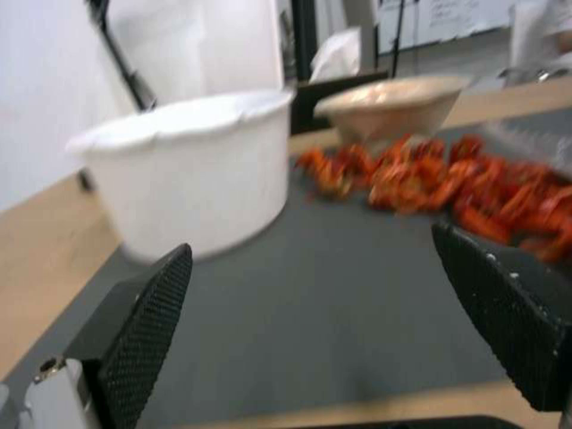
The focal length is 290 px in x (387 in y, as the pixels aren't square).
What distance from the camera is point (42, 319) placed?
23.0 cm

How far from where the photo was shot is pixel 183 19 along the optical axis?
630 mm

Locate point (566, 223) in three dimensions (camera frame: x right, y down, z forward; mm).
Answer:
(169, 3, 171)

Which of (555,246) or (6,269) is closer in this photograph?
(555,246)

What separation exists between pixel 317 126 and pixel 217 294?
1.469 feet

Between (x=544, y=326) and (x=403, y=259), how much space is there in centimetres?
15.2

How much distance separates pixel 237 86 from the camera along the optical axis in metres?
0.659

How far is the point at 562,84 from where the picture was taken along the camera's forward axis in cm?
62.4

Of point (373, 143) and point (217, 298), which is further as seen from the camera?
point (373, 143)

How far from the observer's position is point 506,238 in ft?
0.651

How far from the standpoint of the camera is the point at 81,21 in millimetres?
628

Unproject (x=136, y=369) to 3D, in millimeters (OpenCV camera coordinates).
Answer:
(-42, 32, 80)

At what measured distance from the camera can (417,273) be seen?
0.661ft

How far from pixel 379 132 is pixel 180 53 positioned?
19.48 inches

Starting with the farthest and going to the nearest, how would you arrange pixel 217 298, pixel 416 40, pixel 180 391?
pixel 416 40 > pixel 217 298 > pixel 180 391

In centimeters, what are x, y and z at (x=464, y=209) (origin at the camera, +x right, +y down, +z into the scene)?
(13.5, -0.4, 21.6)

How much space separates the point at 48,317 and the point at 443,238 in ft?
0.936

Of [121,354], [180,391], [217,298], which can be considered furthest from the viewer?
[217,298]

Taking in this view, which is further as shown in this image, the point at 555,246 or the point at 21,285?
the point at 21,285

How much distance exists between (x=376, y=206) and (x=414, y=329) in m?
0.137

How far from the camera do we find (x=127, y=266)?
0.272 m

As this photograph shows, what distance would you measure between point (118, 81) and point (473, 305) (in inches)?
30.37

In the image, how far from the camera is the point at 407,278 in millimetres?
200
